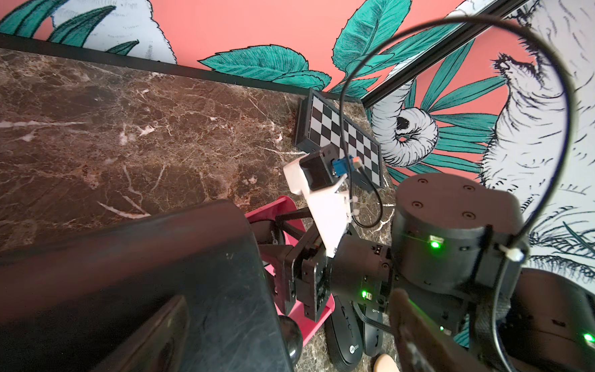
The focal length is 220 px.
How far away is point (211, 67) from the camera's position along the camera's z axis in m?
0.393

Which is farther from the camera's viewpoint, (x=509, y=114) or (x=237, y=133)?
(x=509, y=114)

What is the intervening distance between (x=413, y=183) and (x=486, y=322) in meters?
0.086

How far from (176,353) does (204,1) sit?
36.6 cm

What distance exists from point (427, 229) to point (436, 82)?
2.139 ft

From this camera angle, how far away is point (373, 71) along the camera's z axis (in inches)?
24.36

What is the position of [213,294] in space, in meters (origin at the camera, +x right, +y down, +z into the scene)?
(-0.041, 0.049, 0.108)

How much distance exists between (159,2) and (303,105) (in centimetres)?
28.3

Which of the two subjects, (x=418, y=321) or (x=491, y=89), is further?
(x=491, y=89)

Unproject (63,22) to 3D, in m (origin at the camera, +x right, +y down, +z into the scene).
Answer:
(-0.280, -0.183, 0.248)

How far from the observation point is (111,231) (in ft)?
0.331

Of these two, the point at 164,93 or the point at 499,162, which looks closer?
the point at 164,93

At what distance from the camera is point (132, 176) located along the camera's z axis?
0.846 ft

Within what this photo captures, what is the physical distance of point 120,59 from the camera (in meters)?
0.290

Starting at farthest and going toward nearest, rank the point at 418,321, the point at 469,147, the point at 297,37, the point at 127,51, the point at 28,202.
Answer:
the point at 469,147, the point at 297,37, the point at 127,51, the point at 28,202, the point at 418,321

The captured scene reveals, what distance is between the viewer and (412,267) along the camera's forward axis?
149 mm

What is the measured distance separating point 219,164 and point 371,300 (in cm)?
25.8

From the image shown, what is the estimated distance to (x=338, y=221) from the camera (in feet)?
0.693

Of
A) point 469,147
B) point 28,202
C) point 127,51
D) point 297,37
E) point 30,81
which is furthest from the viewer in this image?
point 469,147

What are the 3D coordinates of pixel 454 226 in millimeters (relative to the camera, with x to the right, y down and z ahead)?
(83, 20, 124)

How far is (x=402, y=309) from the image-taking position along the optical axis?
88 mm

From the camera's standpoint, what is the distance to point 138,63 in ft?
0.991

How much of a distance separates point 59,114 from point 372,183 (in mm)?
514
